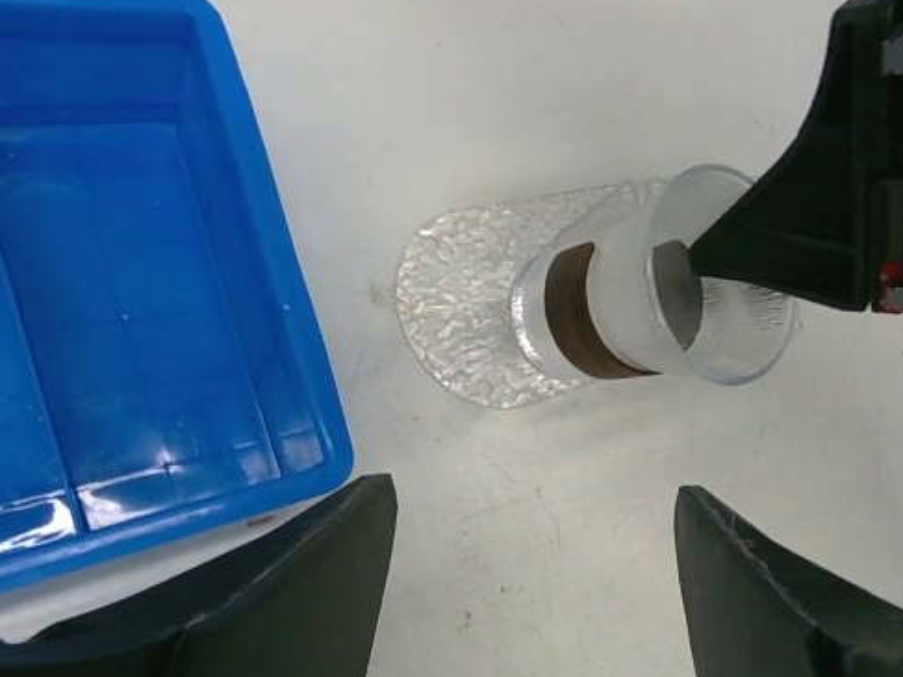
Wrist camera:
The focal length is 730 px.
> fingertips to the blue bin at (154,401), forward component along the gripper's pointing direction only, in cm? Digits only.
12.0
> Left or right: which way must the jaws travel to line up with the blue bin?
left
